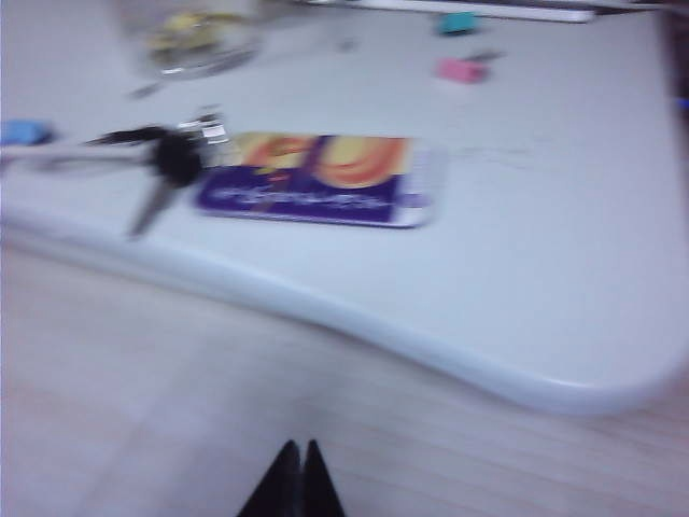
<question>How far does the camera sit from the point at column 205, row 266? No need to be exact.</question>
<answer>That's 21 cm.</answer>
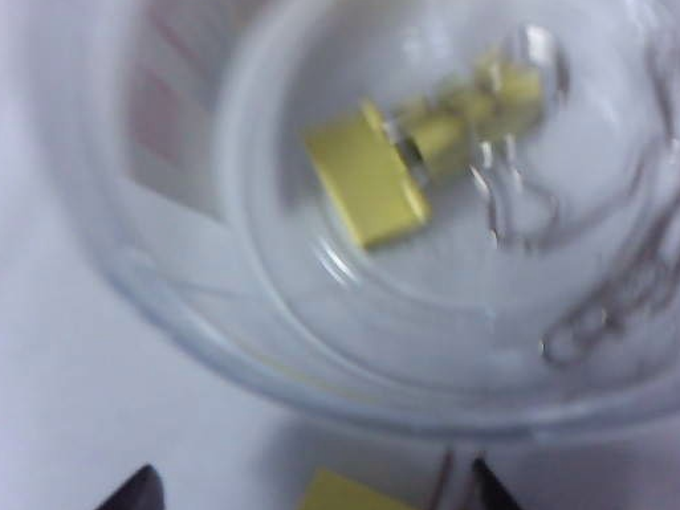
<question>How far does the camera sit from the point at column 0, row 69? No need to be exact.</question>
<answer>That's 15 cm.</answer>
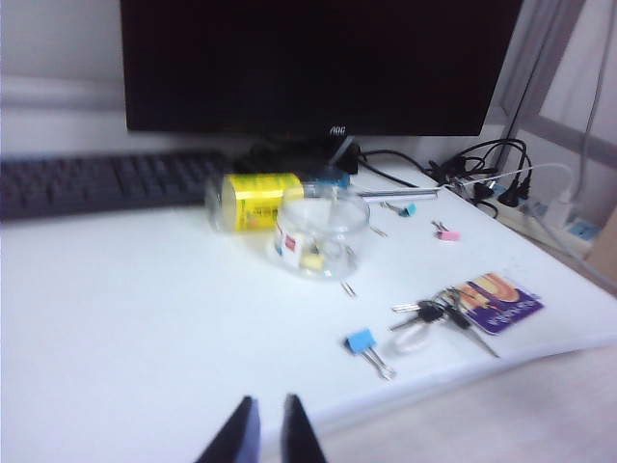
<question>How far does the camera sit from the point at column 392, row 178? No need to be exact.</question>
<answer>That's 73 cm.</answer>
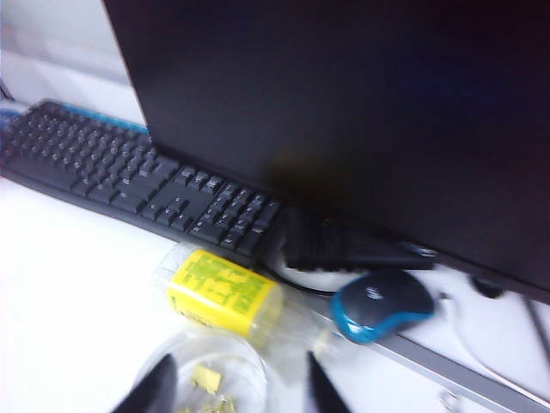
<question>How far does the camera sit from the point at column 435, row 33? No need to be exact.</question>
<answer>That's 19 cm.</answer>
